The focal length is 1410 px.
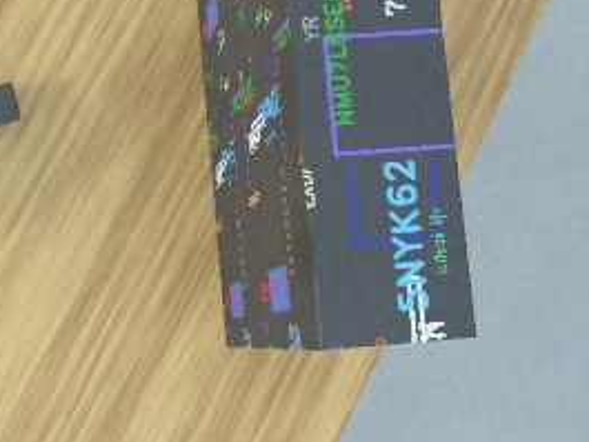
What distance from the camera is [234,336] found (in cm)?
70.6

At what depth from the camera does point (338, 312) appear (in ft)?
1.537

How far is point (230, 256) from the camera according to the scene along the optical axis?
0.699 meters

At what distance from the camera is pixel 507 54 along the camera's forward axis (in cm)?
78.5

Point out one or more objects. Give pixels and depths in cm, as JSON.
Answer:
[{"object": "box", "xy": [332, 83], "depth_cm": 47.5}]

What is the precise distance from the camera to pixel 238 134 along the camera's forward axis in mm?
628

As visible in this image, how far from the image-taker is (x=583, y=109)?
1639 mm

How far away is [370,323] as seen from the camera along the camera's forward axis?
470 mm

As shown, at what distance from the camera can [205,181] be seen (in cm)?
75.3
